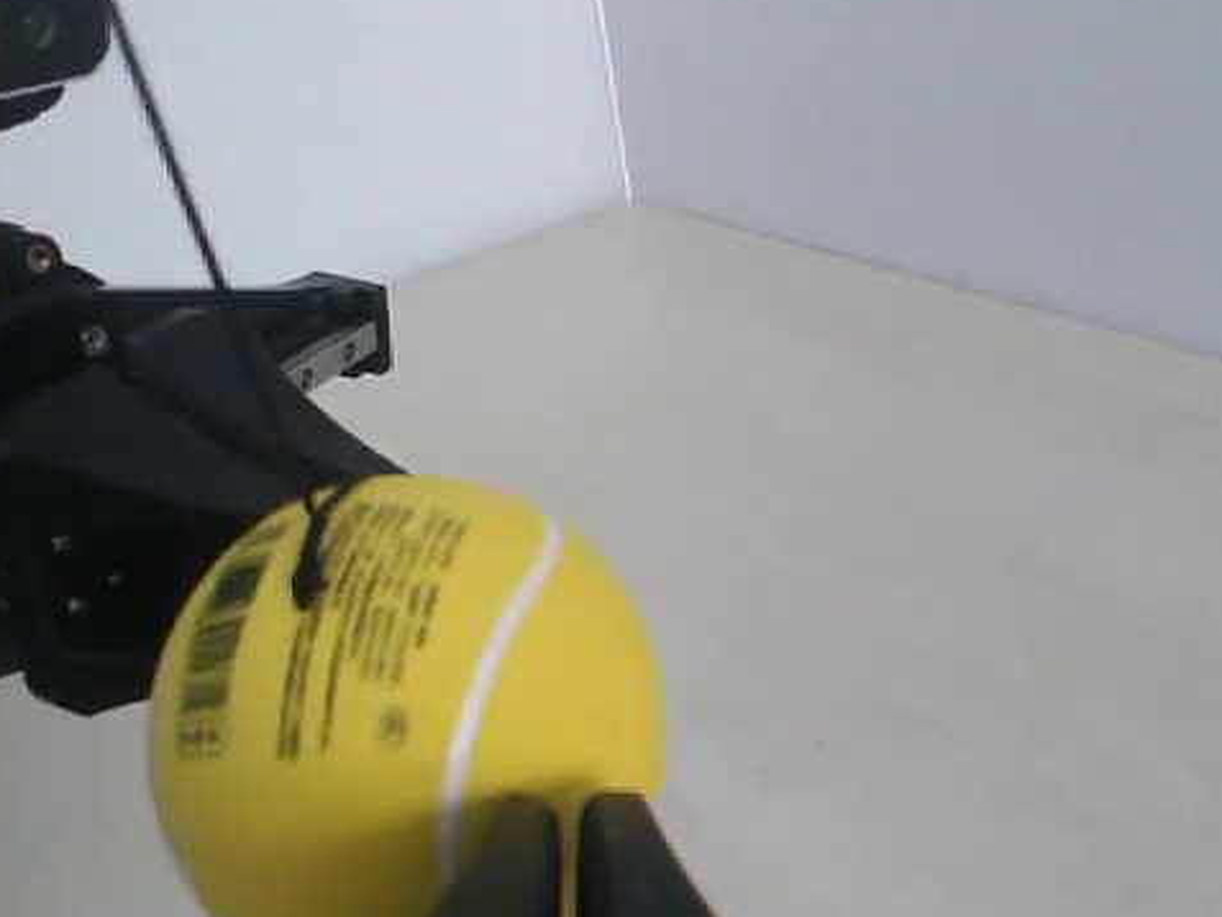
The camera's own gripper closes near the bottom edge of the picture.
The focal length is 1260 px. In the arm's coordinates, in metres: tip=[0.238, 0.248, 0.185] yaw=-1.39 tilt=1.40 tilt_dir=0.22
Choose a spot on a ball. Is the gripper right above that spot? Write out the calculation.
Ball: pixel (393, 710)
Going straight down, the gripper lands at: (575, 885)
Gap right in the image ≈ -0.013 m
Gap up in the image ≈ 0.003 m
Image right, in the arm's axes = (cos(yaw), sin(yaw)) = (cos(-1.39), sin(-1.39)) = (0.180, -0.984)
Image up, in the arm's axes = (-sin(yaw), cos(yaw)) = (0.984, 0.180)
Move = gap right × image right + gap up × image up = -0.013 × (0.180, -0.984) + 0.003 × (0.984, 0.180) = (0.001, 0.013) m
Goal = tip + move = (0.238, 0.248) + (0.001, 0.013) = (0.239, 0.261) m
Length of the move = √(0.001² + 0.013²) = 0.013 m
Lined up (within 0.02 m)? 0.013 < 0.02, so yes
